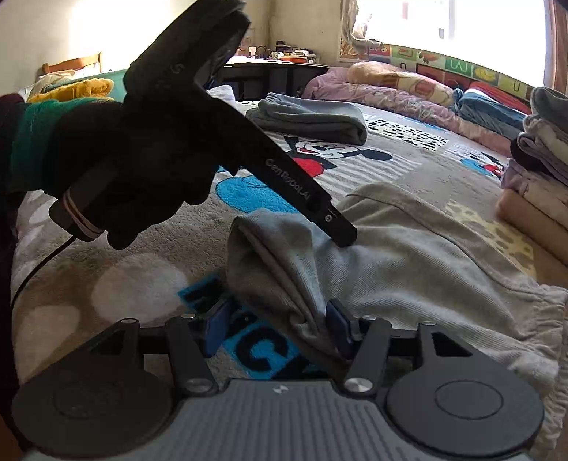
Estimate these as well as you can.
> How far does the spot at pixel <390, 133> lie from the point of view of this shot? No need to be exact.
667 mm.
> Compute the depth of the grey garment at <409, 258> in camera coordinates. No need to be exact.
171 mm.
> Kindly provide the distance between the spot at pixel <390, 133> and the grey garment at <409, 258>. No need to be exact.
606 mm.
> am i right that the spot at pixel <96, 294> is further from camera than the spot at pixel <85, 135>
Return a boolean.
True
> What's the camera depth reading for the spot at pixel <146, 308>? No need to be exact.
156 mm.
